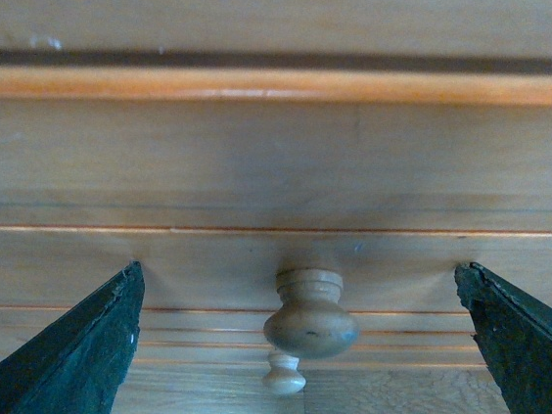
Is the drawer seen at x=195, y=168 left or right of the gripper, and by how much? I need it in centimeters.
Left by 1.9 centimeters

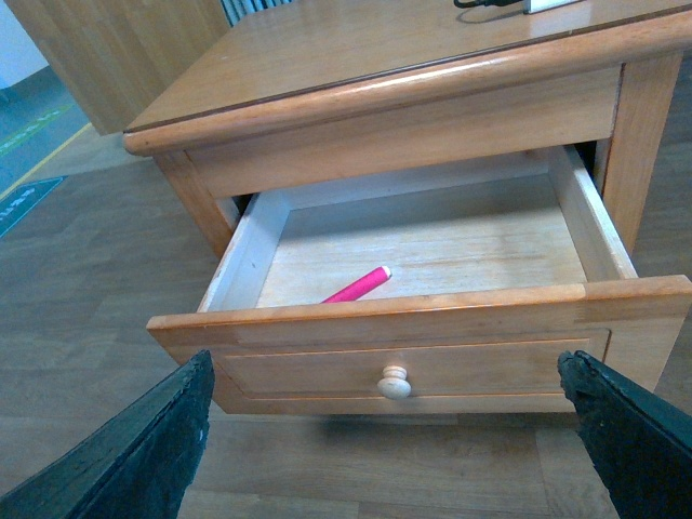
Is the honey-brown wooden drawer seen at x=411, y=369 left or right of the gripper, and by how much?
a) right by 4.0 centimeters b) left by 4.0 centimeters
a) right by 4.0 centimeters

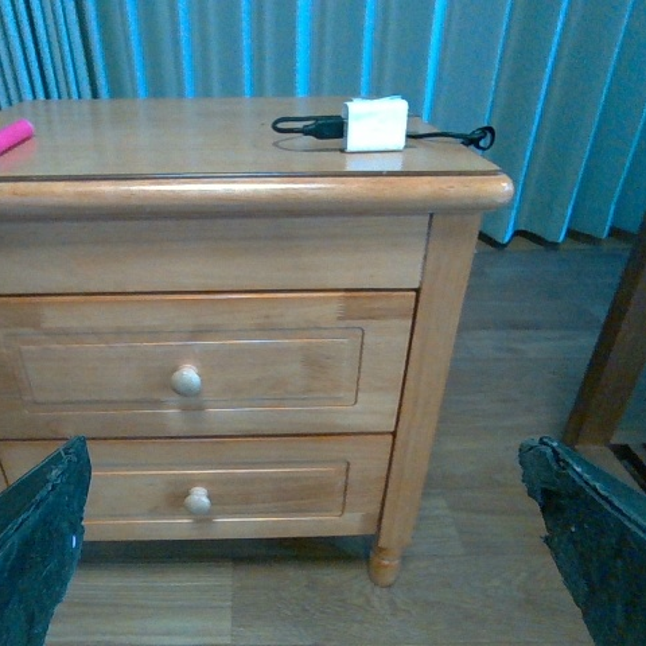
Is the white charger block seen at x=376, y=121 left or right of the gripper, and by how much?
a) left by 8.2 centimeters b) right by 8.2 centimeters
b) right by 8.2 centimeters

